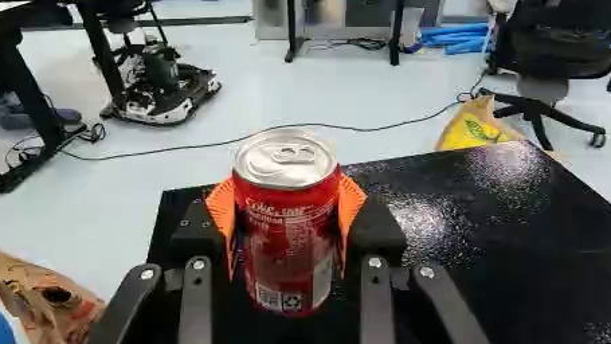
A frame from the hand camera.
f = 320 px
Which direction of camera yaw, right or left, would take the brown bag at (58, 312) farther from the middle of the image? right
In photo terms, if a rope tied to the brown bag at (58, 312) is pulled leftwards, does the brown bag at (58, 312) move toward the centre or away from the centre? away from the centre
